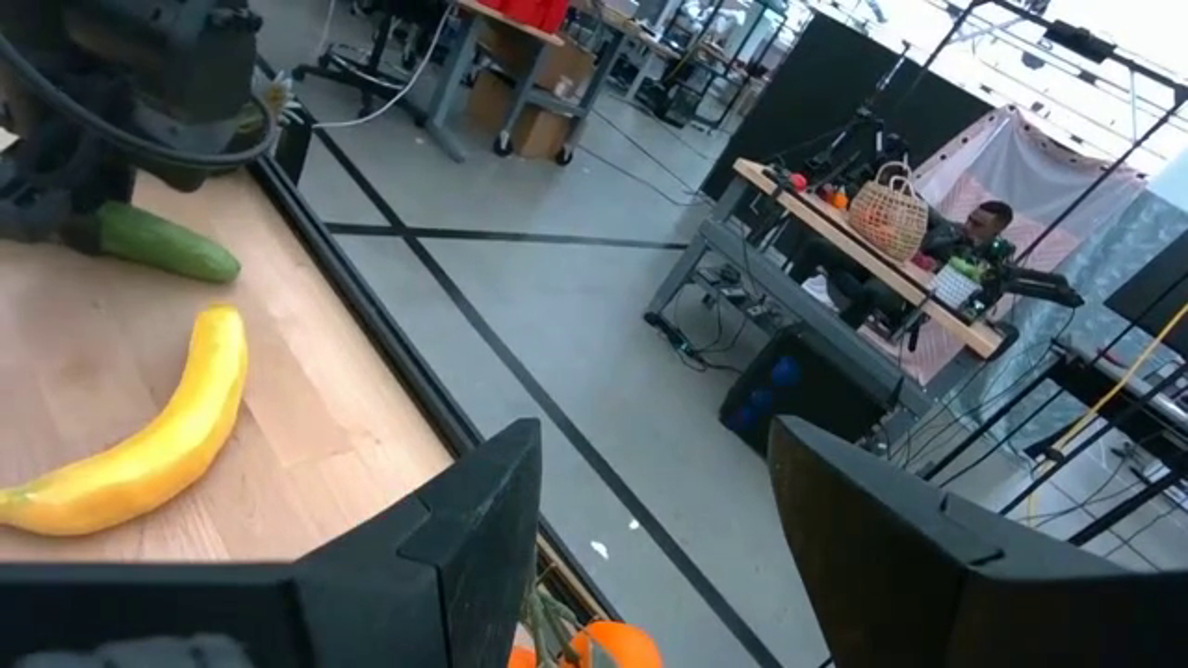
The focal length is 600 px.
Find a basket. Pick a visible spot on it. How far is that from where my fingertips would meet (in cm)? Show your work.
Where the fingertips would meet: pixel (655, 438), depth ≈ 10.9 cm
Basket: pixel (888, 210), depth ≈ 233.7 cm
Forward = object depth − fingertip depth = 233.7 − 10.9 = 222.8 cm
Right of the fingertips ≈ 113.3 cm
Down from the fingertips ≈ -51.4 cm
Distance = √(forward² + right² + down²) = √(222.8² + 113.3² + (-51.4)²) = 255.2 cm
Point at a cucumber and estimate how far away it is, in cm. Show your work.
Pixel: (142, 240)
Opposite edges: (160, 268), (173, 223)
Apparent size = √((173 − 160)² + (268 − 223)²) = 47 px
Real size ≈ 3.4 cm
Depth = focal length × real size / apparent size = 600 × 3.4 / 47 = 43.4 cm
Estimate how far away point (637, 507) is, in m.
1.806
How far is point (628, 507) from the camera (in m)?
1.782
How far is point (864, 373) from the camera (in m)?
2.186
